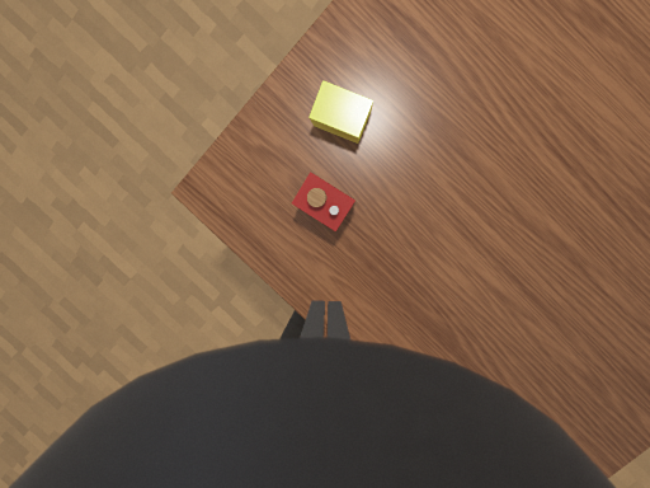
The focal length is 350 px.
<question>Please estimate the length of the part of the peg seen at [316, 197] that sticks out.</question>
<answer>0.6 inches</answer>
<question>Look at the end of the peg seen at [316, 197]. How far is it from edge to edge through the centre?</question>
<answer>1.0 inches</answer>
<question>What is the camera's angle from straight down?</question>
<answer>9°</answer>
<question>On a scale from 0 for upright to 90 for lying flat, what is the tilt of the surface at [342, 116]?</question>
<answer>90°</answer>
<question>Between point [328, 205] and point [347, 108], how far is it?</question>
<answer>5.2 inches</answer>
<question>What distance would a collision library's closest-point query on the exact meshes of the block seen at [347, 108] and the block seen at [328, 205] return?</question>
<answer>2.6 inches</answer>
